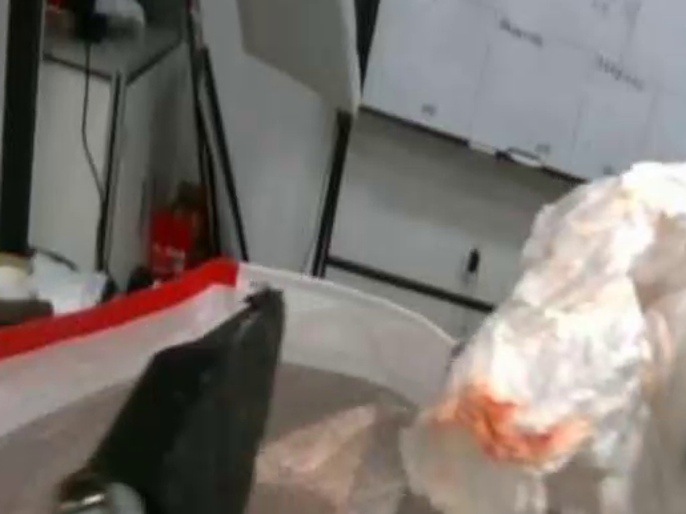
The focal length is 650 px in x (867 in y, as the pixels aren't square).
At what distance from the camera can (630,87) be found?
2697 mm

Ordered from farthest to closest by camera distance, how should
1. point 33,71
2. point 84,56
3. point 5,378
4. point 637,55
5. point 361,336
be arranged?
point 637,55
point 84,56
point 33,71
point 361,336
point 5,378

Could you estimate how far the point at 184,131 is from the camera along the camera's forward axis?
9.536 ft

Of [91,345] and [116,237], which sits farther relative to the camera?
[116,237]

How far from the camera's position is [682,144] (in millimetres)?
2751

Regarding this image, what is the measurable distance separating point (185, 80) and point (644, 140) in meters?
1.96

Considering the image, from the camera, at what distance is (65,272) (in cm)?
125.5

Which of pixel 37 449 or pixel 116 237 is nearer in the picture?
pixel 37 449

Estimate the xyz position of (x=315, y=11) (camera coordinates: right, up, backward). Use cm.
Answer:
(-5.8, 44.4, -163.2)

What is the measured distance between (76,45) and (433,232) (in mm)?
1676

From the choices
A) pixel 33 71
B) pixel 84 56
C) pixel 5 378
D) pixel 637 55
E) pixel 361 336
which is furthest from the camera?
pixel 637 55

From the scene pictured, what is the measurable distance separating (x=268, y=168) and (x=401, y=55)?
711 millimetres

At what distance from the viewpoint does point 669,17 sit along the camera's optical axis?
261.9cm

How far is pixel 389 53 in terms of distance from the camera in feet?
8.67

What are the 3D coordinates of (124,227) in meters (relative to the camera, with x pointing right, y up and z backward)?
(-0.661, 0.065, -2.119)

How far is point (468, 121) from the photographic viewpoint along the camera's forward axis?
2.70 m

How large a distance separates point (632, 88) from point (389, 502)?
2.77m

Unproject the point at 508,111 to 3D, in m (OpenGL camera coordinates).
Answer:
(0.703, 0.462, -2.703)

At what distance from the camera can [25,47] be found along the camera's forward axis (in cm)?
128.8

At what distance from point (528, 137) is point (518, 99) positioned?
0.13 m

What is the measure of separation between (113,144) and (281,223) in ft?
4.16

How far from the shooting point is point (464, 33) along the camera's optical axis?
103.59 inches
